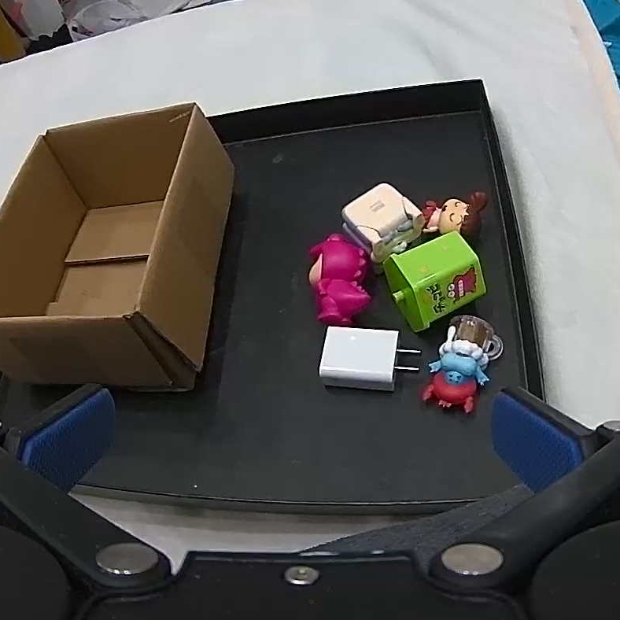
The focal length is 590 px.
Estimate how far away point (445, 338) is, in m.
0.365
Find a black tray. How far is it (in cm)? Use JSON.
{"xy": [260, 437], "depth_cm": 35.3}
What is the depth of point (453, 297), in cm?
35.1
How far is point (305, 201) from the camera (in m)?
0.468
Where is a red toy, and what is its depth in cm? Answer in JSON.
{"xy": [339, 271], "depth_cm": 38.5}
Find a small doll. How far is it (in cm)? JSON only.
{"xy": [457, 214], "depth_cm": 39.1}
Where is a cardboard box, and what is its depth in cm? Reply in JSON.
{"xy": [90, 281], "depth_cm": 46.1}
